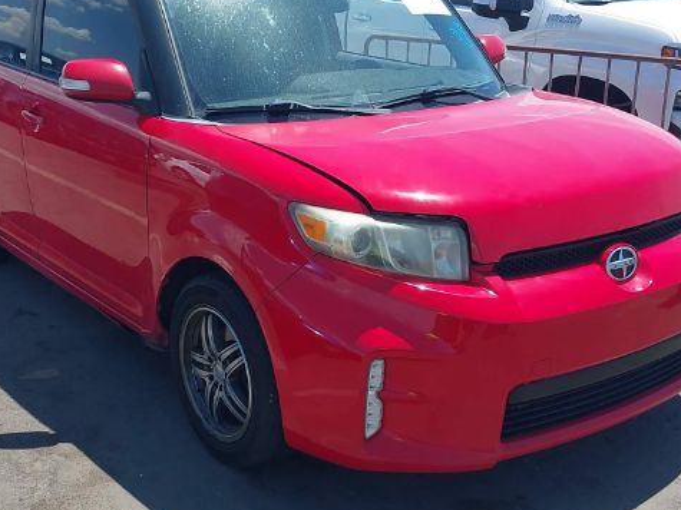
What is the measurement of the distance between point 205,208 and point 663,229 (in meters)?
1.71

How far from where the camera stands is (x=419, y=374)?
3.12 meters

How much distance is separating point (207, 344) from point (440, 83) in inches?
63.1

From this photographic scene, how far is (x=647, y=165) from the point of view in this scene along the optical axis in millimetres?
3697

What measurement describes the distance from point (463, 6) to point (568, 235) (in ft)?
18.7

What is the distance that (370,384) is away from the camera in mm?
3147

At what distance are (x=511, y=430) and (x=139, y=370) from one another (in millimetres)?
2141

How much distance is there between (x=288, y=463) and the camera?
3.88 metres

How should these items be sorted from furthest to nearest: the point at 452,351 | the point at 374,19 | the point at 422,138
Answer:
the point at 374,19 > the point at 422,138 > the point at 452,351

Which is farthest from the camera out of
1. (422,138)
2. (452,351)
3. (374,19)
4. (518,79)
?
(518,79)

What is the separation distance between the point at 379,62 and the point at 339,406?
187 cm

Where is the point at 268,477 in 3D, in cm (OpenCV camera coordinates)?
(-28, 88, 378)

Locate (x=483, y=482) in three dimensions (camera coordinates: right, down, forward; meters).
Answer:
(0.56, 0.88, 3.79)

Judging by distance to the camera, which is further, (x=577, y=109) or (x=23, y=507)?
(x=577, y=109)

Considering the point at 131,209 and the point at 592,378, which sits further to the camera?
the point at 131,209

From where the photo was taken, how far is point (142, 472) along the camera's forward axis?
150 inches

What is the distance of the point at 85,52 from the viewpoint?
446 centimetres

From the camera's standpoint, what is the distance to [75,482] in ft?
12.3

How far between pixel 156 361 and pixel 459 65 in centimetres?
209

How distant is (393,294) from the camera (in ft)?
10.3

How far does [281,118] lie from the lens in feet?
12.7

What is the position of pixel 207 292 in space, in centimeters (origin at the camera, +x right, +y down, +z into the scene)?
(-51, 14, 365)
